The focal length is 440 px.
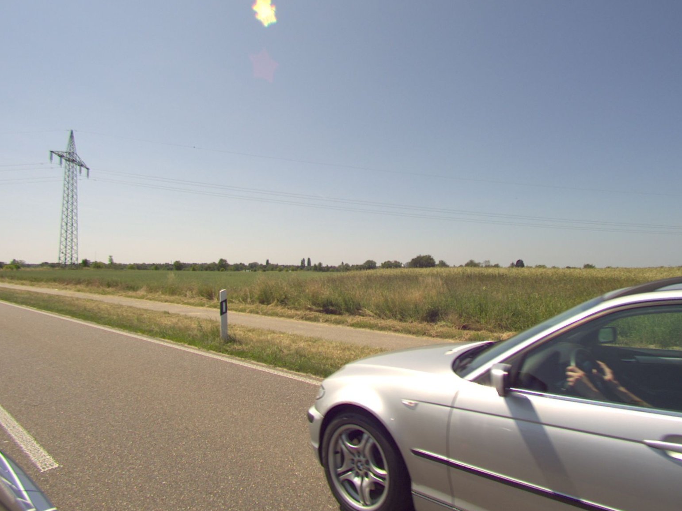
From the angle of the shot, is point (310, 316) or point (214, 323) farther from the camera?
point (310, 316)

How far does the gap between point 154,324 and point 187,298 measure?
39.4 ft

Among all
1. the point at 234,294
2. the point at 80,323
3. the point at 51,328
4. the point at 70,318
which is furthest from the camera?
the point at 234,294

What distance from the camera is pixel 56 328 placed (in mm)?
10692

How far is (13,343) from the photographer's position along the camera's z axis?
8.63 metres

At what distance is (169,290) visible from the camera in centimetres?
2436

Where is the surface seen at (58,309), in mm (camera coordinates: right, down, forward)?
(-9252, 1707, 14762)

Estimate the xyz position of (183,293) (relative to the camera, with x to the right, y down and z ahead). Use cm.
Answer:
(-824, 190, 2314)

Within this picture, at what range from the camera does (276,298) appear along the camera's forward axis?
57.0ft

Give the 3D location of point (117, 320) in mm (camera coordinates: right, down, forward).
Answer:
(-5965, 1663, 11949)

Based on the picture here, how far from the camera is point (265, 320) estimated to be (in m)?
14.6

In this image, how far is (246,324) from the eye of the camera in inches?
533

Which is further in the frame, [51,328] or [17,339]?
[51,328]

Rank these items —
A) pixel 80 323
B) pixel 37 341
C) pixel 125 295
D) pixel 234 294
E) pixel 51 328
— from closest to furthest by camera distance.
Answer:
pixel 37 341
pixel 51 328
pixel 80 323
pixel 234 294
pixel 125 295

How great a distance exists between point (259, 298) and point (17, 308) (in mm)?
8468

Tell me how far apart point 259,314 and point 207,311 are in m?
3.07

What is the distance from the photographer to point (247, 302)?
62.8 ft

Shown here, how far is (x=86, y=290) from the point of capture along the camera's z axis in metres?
31.7

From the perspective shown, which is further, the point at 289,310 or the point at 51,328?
the point at 289,310

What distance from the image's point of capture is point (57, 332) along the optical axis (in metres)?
10.1

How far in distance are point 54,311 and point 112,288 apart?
17.4 m

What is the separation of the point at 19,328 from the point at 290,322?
6.84 metres

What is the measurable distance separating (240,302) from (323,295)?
224 inches
